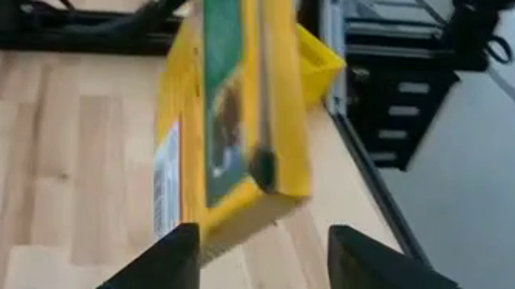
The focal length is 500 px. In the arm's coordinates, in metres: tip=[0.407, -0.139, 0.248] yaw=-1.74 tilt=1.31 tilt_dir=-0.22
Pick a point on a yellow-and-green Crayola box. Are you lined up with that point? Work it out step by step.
Yellow-and-green Crayola box: at (231, 157)
Spot straight below the gripper: (265, 243)
Offset right in the picture ≈ -0.009 m
Offset up in the picture ≈ 0.014 m
Picture right, in the arm's axes = (cos(yaw), sin(yaw)) = (cos(-1.74), sin(-1.74)) = (-0.168, -0.986)
Picture up, in the arm's axes = (-sin(yaw), cos(yaw)) = (0.986, -0.168)
Move = offset right · picture right + offset up · picture up = -0.009 · (-0.168, -0.986) + 0.014 · (0.986, -0.168) = (0.015, 0.007) m
Target = tip + move = (0.407, -0.139) + (0.015, 0.007) = (0.422, -0.132) m
Distance to move = √(0.015² + 0.007²) = 0.017 m
Lined up (within 0.02 m)? 0.017 < 0.02, so yes
